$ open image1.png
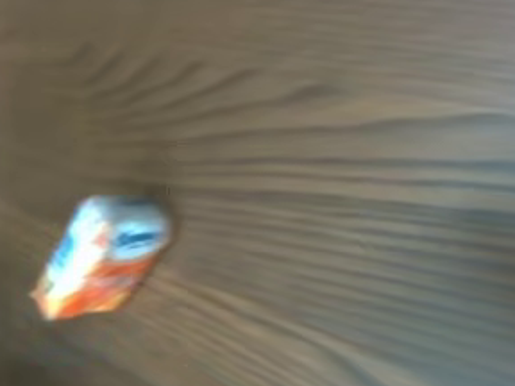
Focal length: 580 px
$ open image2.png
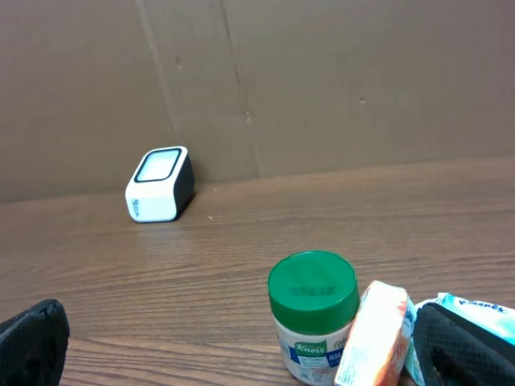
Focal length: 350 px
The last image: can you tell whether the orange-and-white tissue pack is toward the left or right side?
right
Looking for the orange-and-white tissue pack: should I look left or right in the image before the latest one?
left
